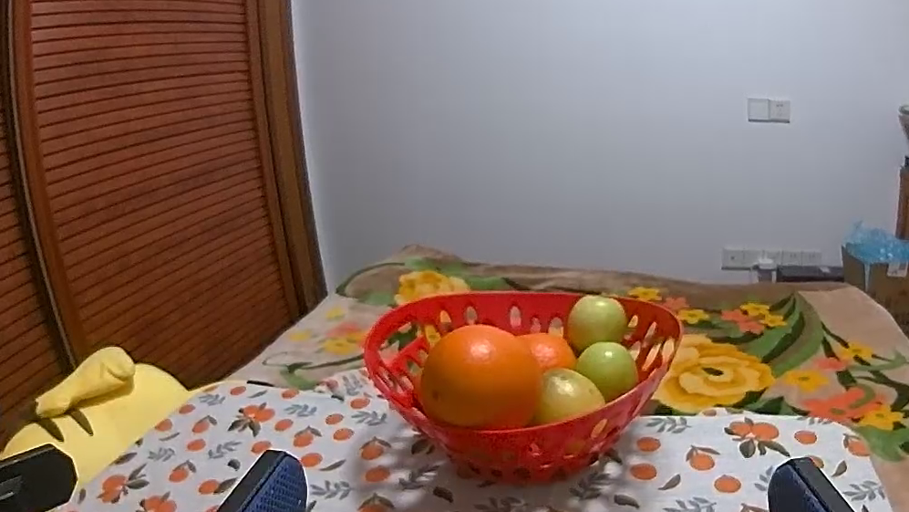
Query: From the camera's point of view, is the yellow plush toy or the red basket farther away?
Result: the yellow plush toy
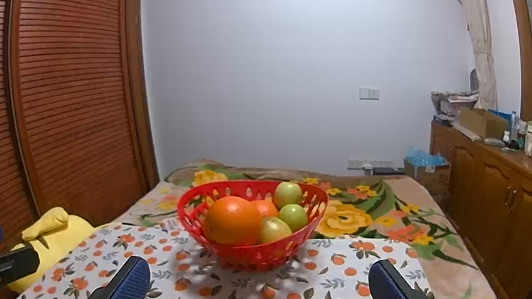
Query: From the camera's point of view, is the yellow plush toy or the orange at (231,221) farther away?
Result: the yellow plush toy
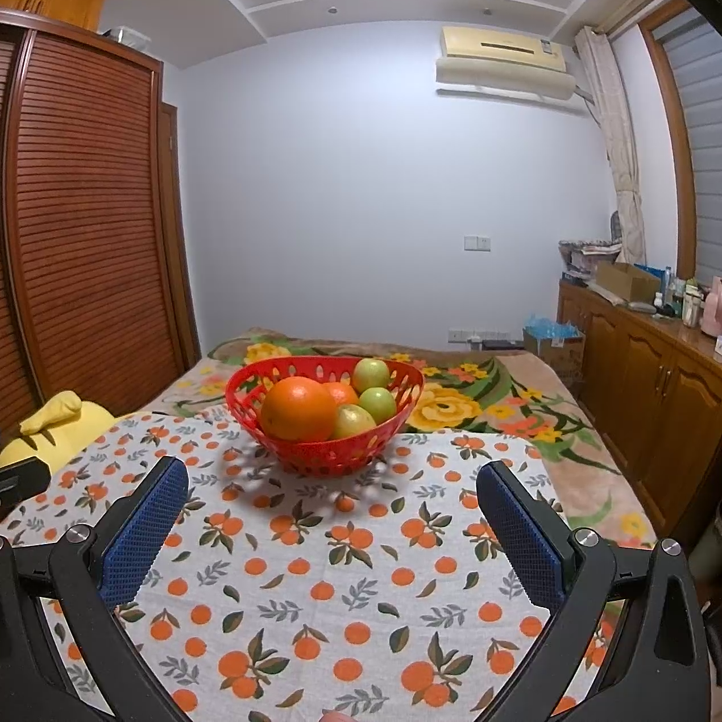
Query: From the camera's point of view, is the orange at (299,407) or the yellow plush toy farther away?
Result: the yellow plush toy
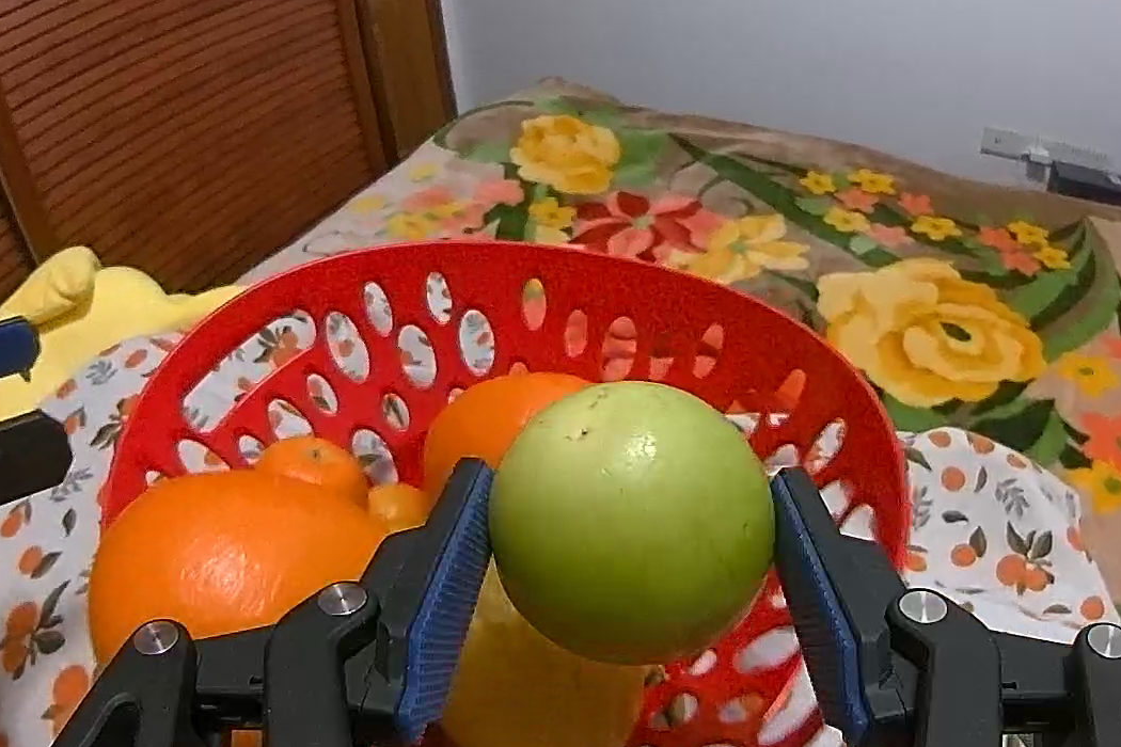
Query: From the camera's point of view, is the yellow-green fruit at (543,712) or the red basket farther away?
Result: the red basket
